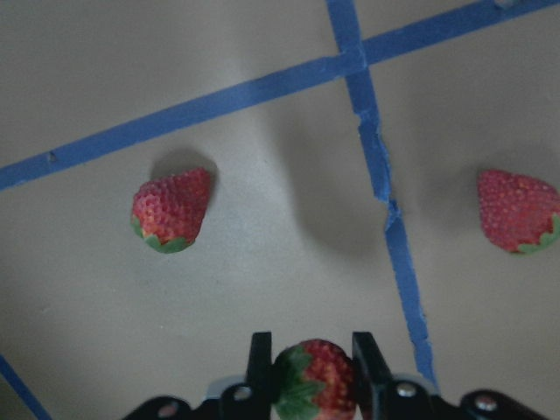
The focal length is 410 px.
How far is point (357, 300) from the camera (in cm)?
20.5
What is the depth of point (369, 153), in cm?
17.3
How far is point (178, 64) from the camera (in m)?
0.161
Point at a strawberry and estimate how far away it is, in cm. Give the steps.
Position in the image: (520, 205)
Edges: (518, 174), (518, 252)
Size in the image = 252 - 174 = 78 px
Actual size ~ 3.1 cm
Distance from the camera = focal length * actual size / size in the image = 410 * 3.1 / 78 = 16.3 cm
